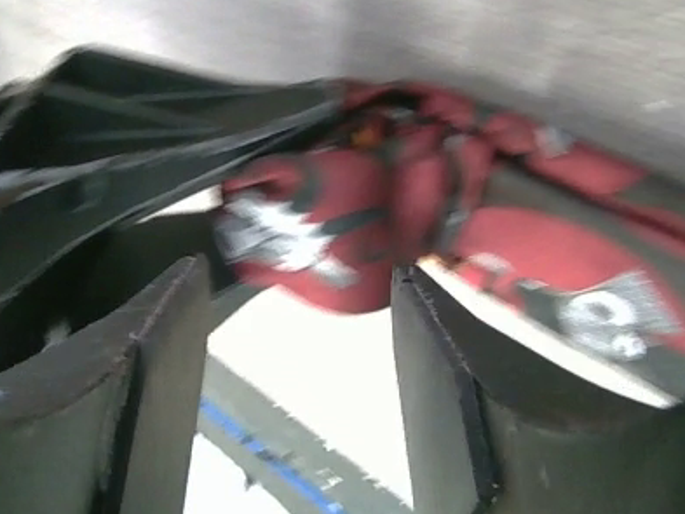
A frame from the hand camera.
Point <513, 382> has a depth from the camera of 83 mm.
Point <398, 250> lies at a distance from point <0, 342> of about 105 mm.
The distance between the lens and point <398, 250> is 193 mm.
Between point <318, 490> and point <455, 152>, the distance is 265 mm.
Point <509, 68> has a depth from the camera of 172 mm.
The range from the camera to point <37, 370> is 84 mm.
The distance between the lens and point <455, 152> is 185 mm.
